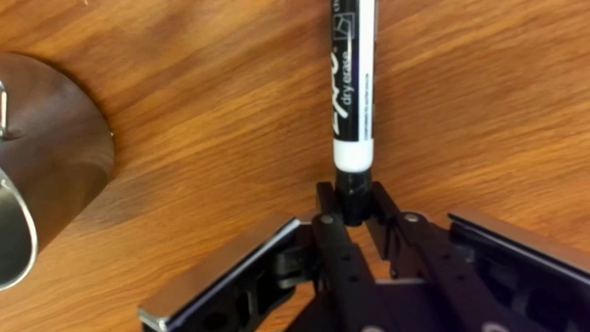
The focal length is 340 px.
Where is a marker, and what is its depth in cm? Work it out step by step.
Location: (353, 83)
Edges: (333, 112), (373, 112)
Size in the image = 373 - 333 = 40 px
Actual size ≈ 1.6 cm
Depth = focal length × actual size / size in the image = 340 × 1.6 / 40 = 13.6 cm
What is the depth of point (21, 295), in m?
0.264
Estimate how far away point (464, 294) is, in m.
0.080
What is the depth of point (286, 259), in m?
0.118
